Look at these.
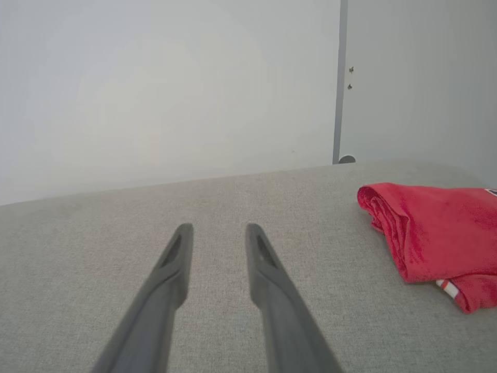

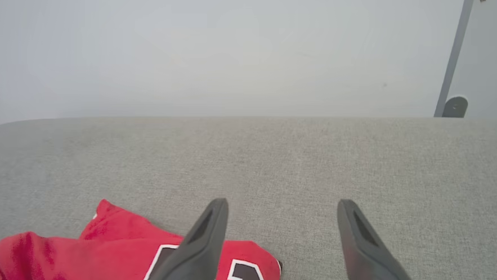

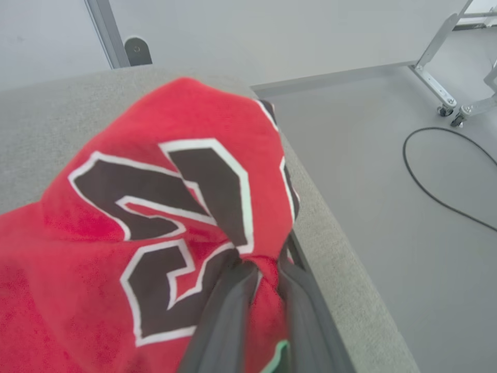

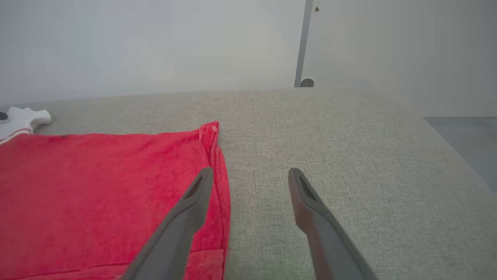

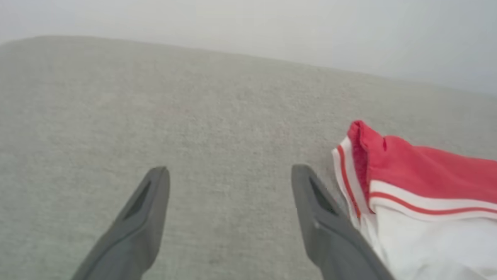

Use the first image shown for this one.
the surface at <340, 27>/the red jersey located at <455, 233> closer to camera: The red jersey located at <455, 233>.
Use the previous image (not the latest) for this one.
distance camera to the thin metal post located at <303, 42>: 485 mm.
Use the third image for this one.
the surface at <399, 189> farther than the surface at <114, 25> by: 188 mm.
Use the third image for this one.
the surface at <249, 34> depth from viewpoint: 531 mm.
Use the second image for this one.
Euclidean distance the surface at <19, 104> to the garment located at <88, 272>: 895 mm.
